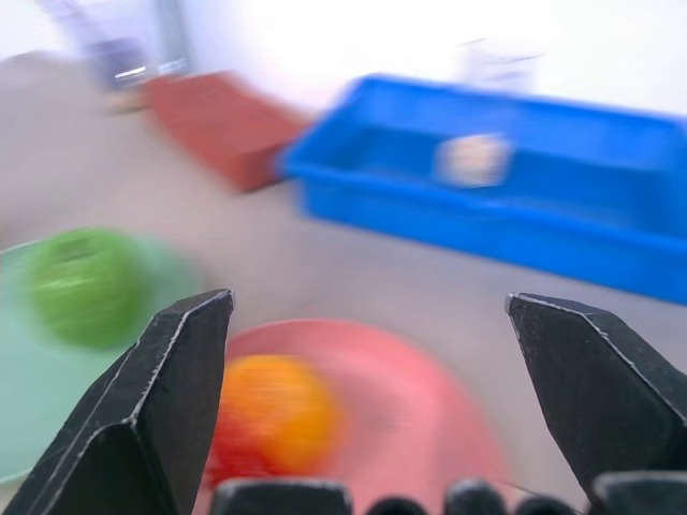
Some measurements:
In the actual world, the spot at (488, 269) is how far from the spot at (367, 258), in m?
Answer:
approx. 0.099 m
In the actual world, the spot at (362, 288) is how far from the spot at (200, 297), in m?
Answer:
approx. 0.245 m
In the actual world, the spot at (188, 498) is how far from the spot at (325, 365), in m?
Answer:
approx. 0.196 m
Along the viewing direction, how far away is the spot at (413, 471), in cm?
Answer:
approx. 21.7 cm
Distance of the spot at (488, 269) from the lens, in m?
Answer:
approx. 0.344 m
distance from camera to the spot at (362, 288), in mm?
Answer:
approx. 328 mm
